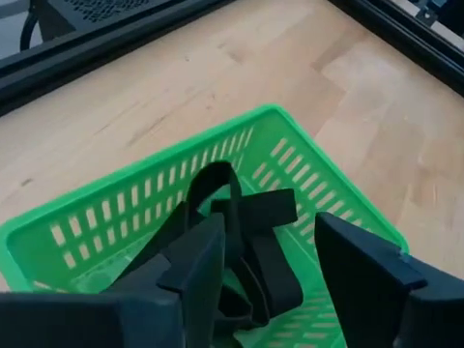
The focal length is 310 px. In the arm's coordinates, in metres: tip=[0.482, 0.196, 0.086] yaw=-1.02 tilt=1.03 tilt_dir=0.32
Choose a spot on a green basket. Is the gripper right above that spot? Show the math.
Green basket: at (45, 261)
Going straight down, the gripper lands at: (209, 295)
Gap right in the image ≈ -0.079 m
Gap up in the image ≈ 0.002 m
Image right, in the arm's axes = (cos(yaw), sin(yaw)) = (cos(-1.02), sin(-1.02)) = (0.523, -0.852)
Image up, in the arm's axes = (-sin(yaw), cos(yaw)) = (0.852, 0.523)
Move = gap right × image right + gap up × image up = -0.079 × (0.523, -0.852) + 0.002 × (0.852, 0.523) = (-0.040, 0.068) m
Target = tip + move = (0.482, 0.196) + (-0.040, 0.068) = (0.442, 0.264) m
Distance to move = √((-0.040)² + 0.068²) = 0.079 m
Lined up (within 0.02 m)? 0.079 ≥ 0.02, so no
